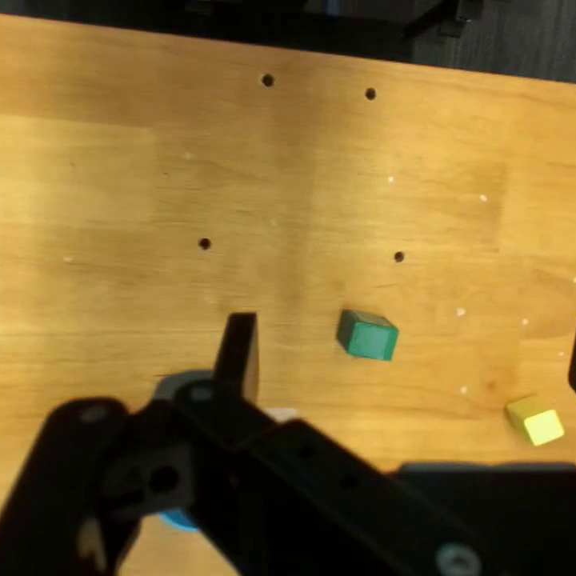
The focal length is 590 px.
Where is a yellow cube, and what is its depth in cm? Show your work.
Position in the image: (534, 418)
Edges: (525, 398), (544, 443)
Size in the image = √((544 - 525)² + (443 - 398)²) = 49 px
Actual size ≈ 4.2 cm
Distance from the camera = focal length · actual size / size in the image = 590 · 4.2 / 49 = 50.6 cm
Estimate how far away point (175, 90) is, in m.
0.446
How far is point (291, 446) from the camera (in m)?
0.091
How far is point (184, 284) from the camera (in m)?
0.471
